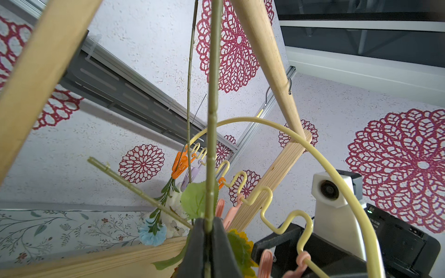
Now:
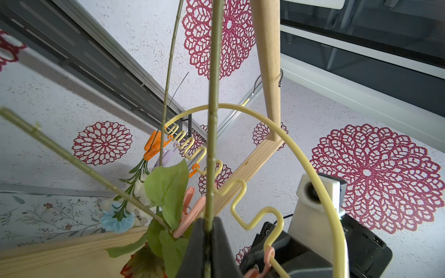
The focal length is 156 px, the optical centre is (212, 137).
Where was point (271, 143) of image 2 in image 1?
[296, 145]
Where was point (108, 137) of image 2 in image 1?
[145, 158]
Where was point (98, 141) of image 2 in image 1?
[137, 162]
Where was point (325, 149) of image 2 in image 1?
[364, 144]
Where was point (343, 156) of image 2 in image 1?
[389, 149]
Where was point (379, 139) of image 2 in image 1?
[434, 124]
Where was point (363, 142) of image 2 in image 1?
[412, 131]
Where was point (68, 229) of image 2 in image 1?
[121, 239]
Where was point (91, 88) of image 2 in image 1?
[129, 119]
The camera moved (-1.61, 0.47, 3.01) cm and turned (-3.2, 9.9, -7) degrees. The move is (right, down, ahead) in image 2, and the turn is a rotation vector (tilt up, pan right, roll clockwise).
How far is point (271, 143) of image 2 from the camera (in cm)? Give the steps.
Match in image 1: (296, 145)
Lens distortion: small
With the camera's turn undone = (296, 145) rotated by (3.2, -9.9, 7) degrees = (263, 144)
Disparity in x = 263 − 271 = -8 px, too small to triangulate
Estimated depth ≈ 47.6 cm
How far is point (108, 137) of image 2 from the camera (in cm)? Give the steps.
Match in image 1: (145, 158)
Lens distortion: small
With the camera's turn undone = (145, 158) rotated by (3.2, -9.9, 7) degrees = (109, 140)
Disparity in y = 140 − 137 = 3 px, too small to triangulate
Estimated depth ≈ 51.4 cm
